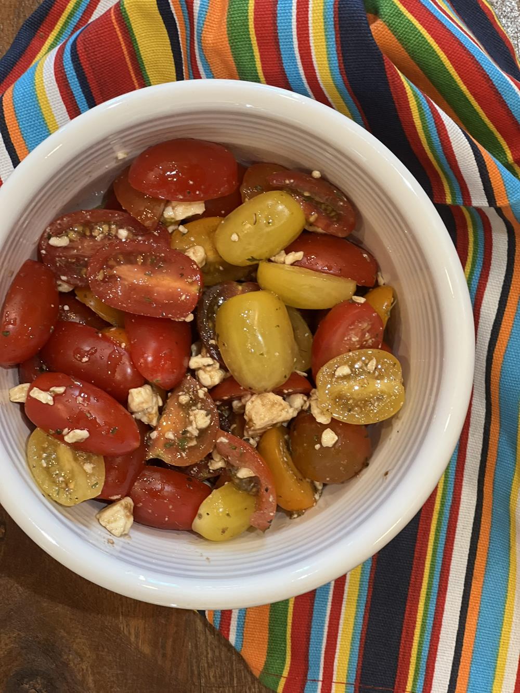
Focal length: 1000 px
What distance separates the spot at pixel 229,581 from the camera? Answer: The camera is 11.7 in from the spot at pixel 229,581.
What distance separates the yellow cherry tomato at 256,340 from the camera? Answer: The camera is 11.6 in from the yellow cherry tomato at 256,340.
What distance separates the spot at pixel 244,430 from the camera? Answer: The camera is 12.2 in from the spot at pixel 244,430.
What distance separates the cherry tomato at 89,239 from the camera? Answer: The camera is 11.9 in from the cherry tomato at 89,239.
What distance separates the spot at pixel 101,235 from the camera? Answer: The camera is 11.9 in from the spot at pixel 101,235.
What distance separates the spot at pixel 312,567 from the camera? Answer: The camera is 11.5 in from the spot at pixel 312,567.
